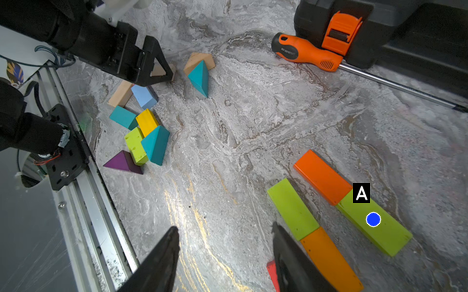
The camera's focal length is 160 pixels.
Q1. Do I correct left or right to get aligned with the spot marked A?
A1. right

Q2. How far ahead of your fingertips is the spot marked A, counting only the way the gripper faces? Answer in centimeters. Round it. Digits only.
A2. 6

